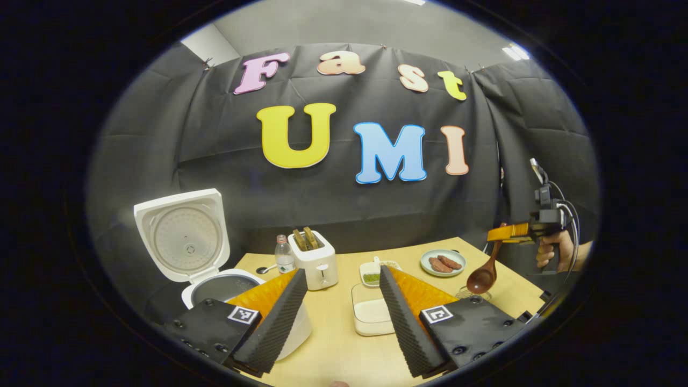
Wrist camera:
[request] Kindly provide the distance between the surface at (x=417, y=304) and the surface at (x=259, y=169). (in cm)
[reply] around 79.0 cm
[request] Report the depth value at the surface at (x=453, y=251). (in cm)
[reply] around 68.0 cm
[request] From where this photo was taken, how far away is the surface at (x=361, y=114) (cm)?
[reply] around 71.9 cm
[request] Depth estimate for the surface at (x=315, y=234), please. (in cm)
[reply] around 69.5 cm
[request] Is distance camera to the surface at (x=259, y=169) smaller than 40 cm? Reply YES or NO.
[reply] NO
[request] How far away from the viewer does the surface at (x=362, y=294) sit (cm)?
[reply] around 53.4 cm
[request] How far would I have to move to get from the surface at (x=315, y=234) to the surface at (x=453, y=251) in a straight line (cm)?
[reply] around 67.4 cm
